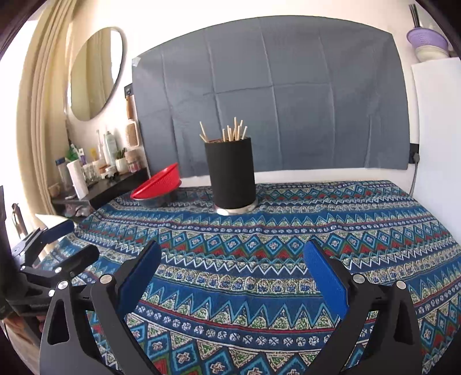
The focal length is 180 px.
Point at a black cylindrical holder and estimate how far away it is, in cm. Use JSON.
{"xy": [229, 160], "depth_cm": 36.6}
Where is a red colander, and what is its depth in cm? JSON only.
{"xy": [165, 181], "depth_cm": 46.2}
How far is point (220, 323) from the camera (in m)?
0.17
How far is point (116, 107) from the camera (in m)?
0.67
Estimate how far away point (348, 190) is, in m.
0.42
